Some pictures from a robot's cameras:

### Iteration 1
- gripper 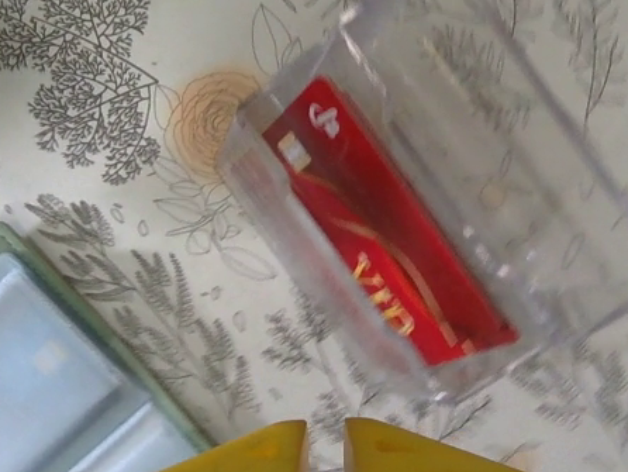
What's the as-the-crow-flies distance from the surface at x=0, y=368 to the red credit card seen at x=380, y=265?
Around 135 mm.


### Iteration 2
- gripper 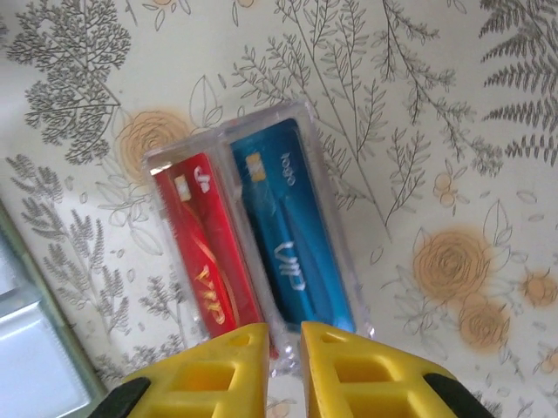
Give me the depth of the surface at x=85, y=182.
I'd estimate 177 mm.

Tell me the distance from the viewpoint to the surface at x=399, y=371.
Roughly 64 mm from the viewpoint.

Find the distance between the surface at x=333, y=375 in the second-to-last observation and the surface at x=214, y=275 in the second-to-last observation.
~56 mm

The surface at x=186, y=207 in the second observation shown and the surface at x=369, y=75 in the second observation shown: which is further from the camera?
The surface at x=369, y=75 in the second observation shown is deeper.


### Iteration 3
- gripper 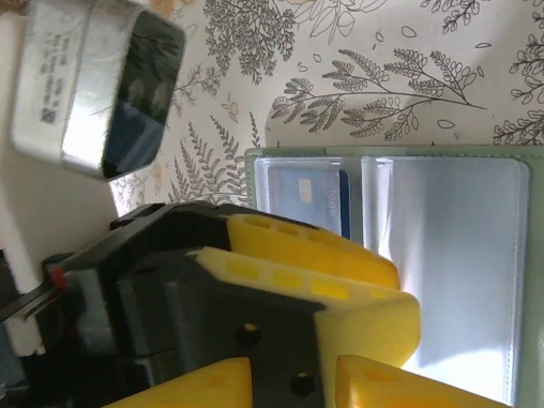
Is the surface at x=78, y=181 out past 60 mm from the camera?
yes

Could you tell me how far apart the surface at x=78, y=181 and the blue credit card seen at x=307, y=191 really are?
I get 98 mm.

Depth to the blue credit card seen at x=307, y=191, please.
Estimated at 193 mm.


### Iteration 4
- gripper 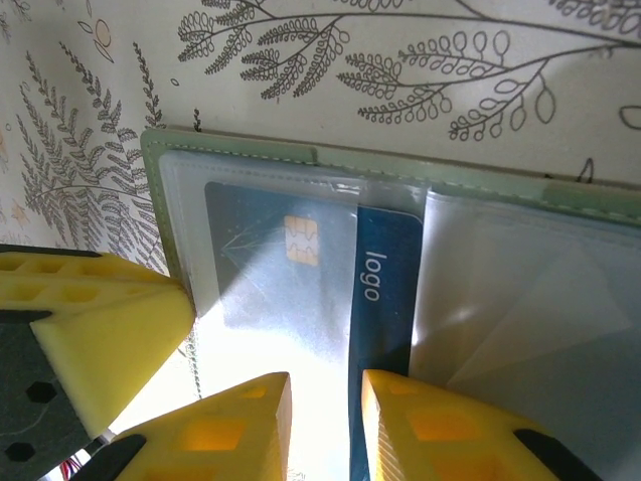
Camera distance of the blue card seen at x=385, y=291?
83 mm from the camera.

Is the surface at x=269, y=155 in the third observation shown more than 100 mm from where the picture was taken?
yes


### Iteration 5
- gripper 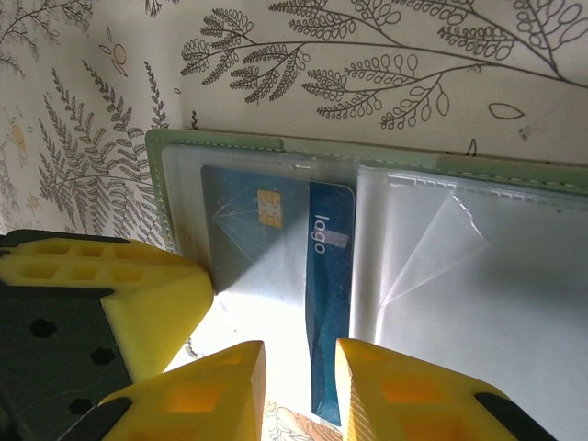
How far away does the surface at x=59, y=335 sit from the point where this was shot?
Somewhere near 96 mm.


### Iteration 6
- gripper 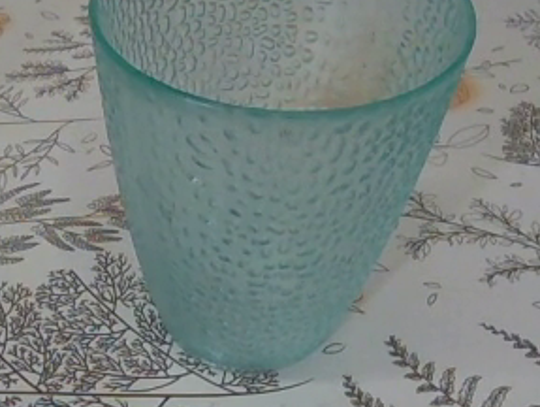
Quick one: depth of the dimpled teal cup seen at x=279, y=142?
Approximately 130 mm.

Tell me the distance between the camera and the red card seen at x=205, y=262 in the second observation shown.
Approximately 155 mm.

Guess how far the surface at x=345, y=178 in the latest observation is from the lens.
140 mm.

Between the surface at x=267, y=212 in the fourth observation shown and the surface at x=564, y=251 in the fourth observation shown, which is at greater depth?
The surface at x=267, y=212 in the fourth observation shown.

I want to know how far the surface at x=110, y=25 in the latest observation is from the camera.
About 156 mm from the camera.

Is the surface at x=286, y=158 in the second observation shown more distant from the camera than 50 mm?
yes

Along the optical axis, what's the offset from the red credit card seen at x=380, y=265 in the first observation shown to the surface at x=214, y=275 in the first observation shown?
33 mm, approximately.

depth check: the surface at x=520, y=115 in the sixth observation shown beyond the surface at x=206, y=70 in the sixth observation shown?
yes

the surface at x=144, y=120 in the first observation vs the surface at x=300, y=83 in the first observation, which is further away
My answer is the surface at x=144, y=120 in the first observation.

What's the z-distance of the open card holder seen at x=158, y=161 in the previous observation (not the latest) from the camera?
It's 138 mm away.

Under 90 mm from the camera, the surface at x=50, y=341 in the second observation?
no

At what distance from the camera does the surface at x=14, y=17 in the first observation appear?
195 mm.

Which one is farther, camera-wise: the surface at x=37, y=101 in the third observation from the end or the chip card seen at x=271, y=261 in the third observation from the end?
The more distant is the surface at x=37, y=101 in the third observation from the end.

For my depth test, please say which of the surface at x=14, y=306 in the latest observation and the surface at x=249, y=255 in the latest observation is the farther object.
The surface at x=14, y=306 in the latest observation is the more distant one.

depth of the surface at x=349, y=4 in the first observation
It's about 194 mm away.

